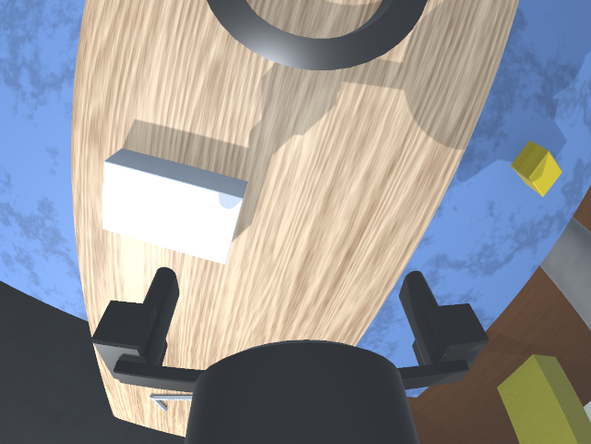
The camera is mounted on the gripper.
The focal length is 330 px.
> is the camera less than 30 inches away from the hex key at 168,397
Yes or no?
yes
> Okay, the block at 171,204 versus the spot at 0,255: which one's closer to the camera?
the block at 171,204
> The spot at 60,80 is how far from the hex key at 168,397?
~13 inches
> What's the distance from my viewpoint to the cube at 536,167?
~6 inches
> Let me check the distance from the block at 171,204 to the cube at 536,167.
~9 inches
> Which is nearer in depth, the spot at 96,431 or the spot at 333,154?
the spot at 333,154
